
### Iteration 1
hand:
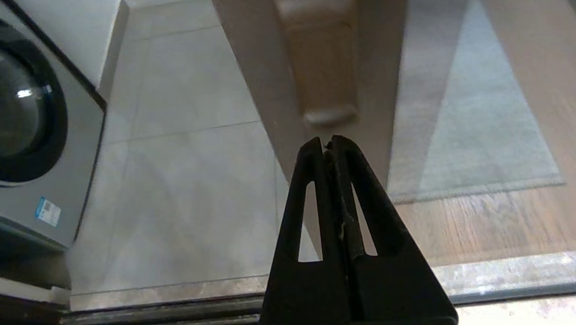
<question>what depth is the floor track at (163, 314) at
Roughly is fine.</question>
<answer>It's about 1.2 meters away.</answer>
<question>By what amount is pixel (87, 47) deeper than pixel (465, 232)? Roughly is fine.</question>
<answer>I'd say 0.5 meters.</answer>
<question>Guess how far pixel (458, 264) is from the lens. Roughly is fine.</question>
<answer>It's 1.1 meters away.</answer>
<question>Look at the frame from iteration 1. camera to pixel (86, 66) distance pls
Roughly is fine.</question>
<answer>That's 1.6 meters.</answer>
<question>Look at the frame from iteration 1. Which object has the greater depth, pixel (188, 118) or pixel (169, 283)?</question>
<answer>Pixel (188, 118) lies farther out.</answer>

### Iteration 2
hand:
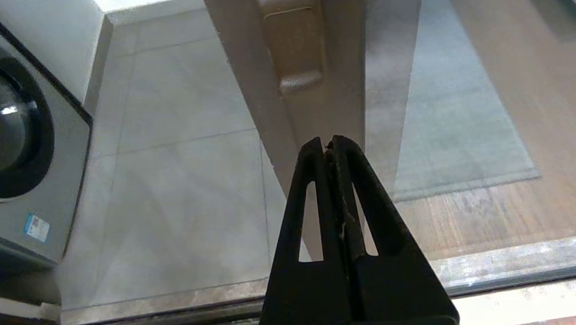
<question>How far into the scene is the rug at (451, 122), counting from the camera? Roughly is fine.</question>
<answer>I'd estimate 1.4 meters.</answer>
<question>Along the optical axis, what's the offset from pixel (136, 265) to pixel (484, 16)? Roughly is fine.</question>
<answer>By about 0.3 meters.</answer>
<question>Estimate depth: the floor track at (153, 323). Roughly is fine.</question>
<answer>It's roughly 1.2 meters from the lens.</answer>
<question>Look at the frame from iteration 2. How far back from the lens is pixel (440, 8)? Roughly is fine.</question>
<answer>I'd say 1.7 meters.</answer>

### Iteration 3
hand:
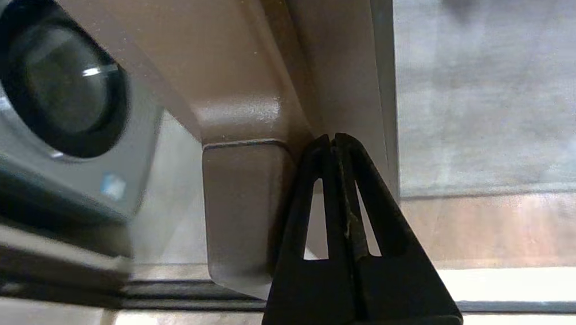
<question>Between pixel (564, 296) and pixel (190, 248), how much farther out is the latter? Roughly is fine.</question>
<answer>Approximately 0.4 meters.</answer>

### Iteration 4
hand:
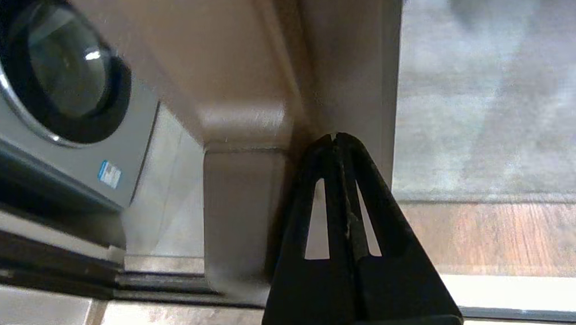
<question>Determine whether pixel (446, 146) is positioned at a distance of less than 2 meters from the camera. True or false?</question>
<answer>True.</answer>
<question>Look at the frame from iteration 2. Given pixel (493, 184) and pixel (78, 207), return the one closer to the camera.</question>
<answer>That would be pixel (493, 184).</answer>
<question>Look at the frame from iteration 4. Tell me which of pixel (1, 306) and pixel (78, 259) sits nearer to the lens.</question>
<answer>Should be pixel (1, 306).</answer>
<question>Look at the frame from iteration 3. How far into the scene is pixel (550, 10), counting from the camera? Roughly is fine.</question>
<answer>About 1.3 meters.</answer>
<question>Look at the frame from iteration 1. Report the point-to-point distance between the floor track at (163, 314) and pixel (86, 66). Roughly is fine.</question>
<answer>Roughly 1.1 meters in a straight line.</answer>
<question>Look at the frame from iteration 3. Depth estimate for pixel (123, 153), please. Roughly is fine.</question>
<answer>Depth: 1.3 meters.</answer>
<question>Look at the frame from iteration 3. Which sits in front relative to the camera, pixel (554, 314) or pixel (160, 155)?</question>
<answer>Pretty sure it's pixel (554, 314).</answer>
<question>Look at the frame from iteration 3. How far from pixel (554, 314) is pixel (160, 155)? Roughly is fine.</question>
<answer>roughly 1.4 meters</answer>
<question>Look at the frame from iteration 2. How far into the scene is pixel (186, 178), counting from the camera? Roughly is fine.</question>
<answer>Depth: 1.5 meters.</answer>
